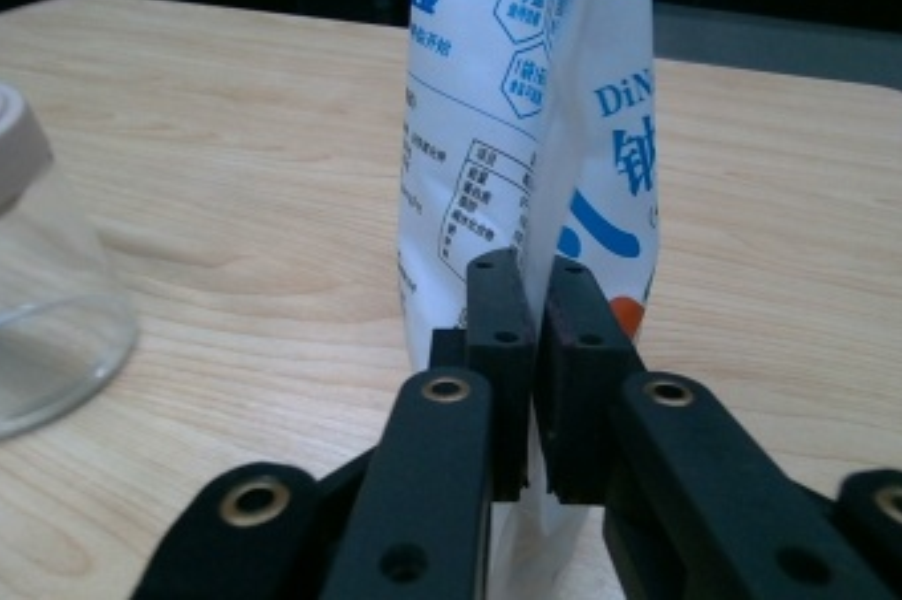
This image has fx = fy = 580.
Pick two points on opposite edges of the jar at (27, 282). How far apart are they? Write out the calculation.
Real size ≈ 10.4 cm
Endpoints: (27, 104), (27, 431)
Size in pixels = 431 − 104 = 327 px
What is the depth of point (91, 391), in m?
0.200
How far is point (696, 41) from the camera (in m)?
1.491
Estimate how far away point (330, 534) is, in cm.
6.0
